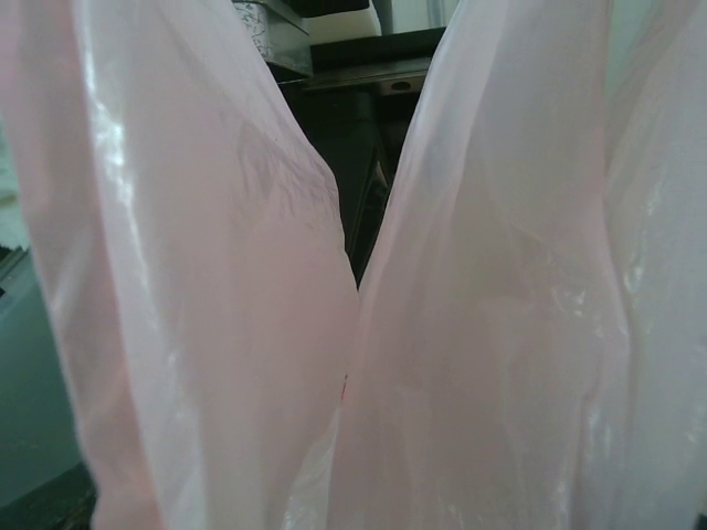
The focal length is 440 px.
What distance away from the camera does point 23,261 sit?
2.549 feet
